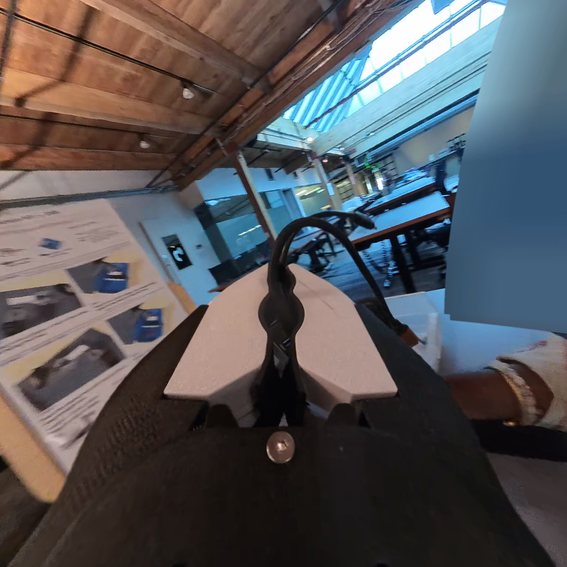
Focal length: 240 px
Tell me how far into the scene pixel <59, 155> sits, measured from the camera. That's 344.2 centimeters.
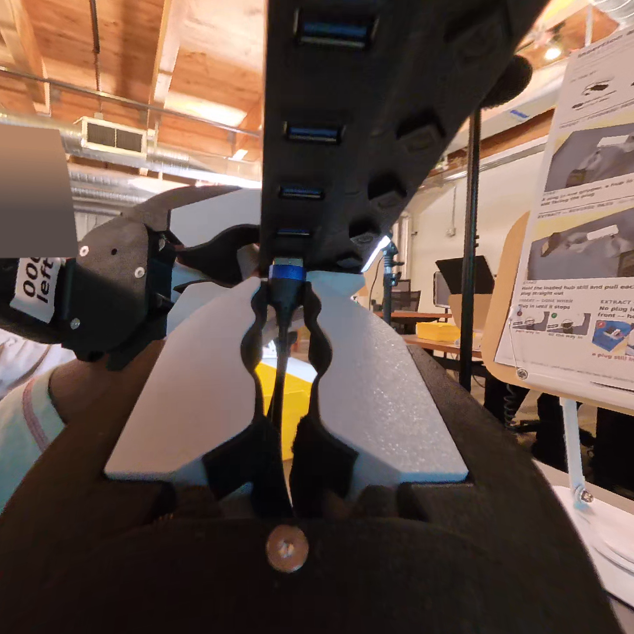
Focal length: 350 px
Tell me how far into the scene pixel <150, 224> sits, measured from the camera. That's 17.5 centimeters.
